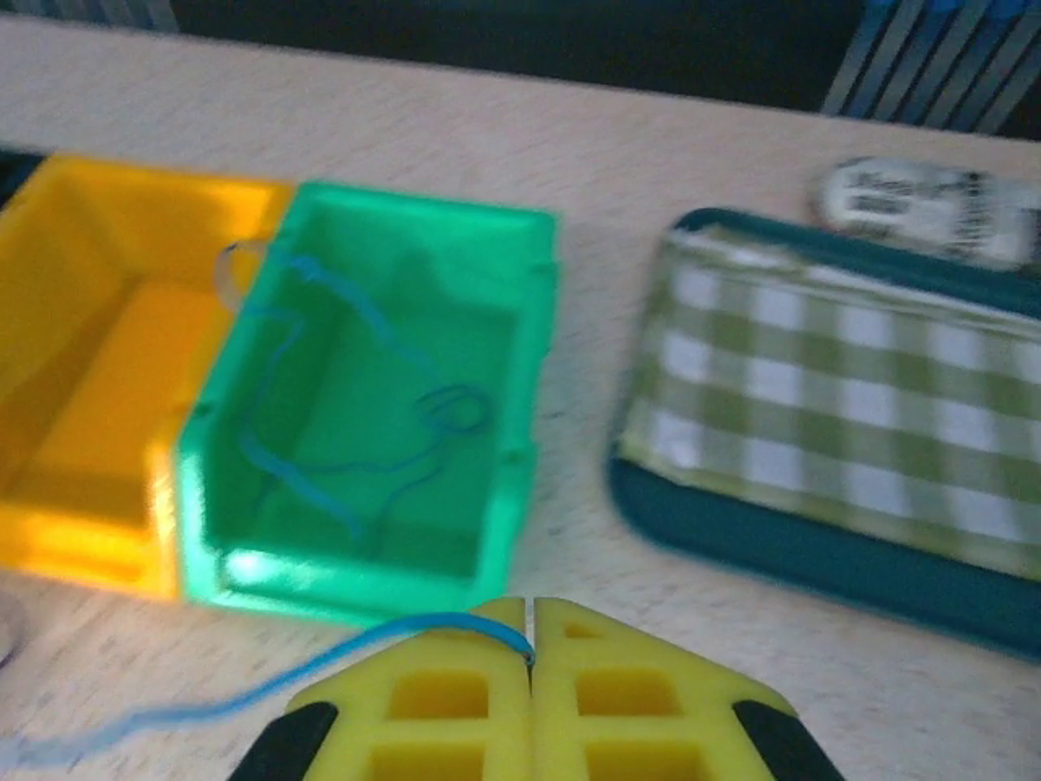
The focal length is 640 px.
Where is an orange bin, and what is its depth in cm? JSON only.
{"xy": [114, 318], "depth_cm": 33.6}
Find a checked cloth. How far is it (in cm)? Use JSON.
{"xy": [825, 394], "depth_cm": 32.3}
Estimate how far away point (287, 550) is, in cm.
23.5
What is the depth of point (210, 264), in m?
0.335
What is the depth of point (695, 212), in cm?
37.9
